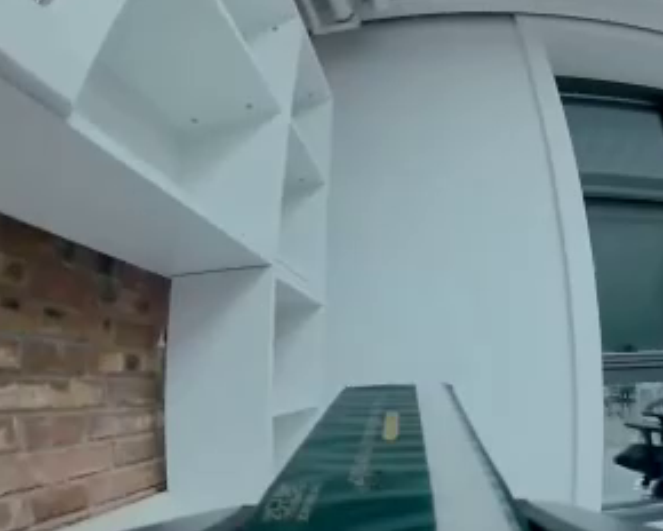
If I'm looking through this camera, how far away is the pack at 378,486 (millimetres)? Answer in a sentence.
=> From the lens, the pack at 378,486 is about 82mm away.
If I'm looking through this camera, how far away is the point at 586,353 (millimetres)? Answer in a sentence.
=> From the lens, the point at 586,353 is about 890mm away.
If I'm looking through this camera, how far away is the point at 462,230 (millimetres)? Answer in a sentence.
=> From the lens, the point at 462,230 is about 1142mm away.
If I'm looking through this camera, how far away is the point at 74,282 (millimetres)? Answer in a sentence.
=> From the lens, the point at 74,282 is about 538mm away.
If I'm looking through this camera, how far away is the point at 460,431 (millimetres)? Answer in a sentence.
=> From the lens, the point at 460,431 is about 104mm away.
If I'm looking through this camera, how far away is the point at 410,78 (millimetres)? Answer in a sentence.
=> From the lens, the point at 410,78 is about 1430mm away.
